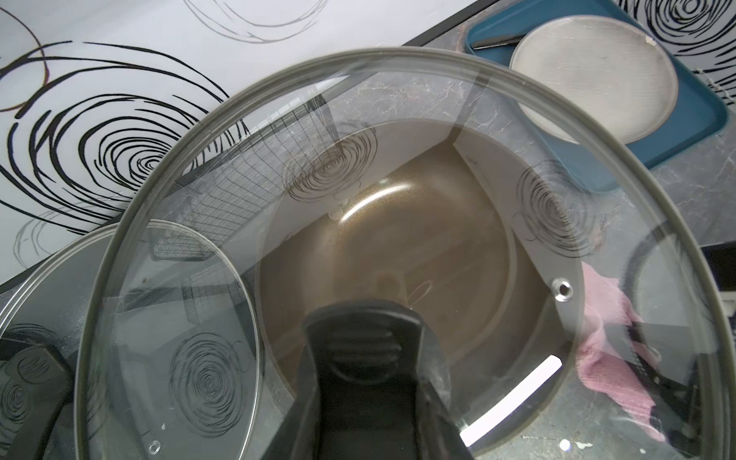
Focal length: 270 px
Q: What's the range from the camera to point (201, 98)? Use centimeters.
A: About 38.4 centimeters.
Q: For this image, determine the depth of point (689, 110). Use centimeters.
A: About 36.4 centimeters.
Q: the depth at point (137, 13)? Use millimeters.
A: About 286 millimeters.
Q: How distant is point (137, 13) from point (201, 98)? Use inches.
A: About 4.2 inches.
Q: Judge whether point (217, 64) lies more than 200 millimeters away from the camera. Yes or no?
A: Yes.
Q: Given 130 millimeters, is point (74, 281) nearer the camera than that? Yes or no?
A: No.
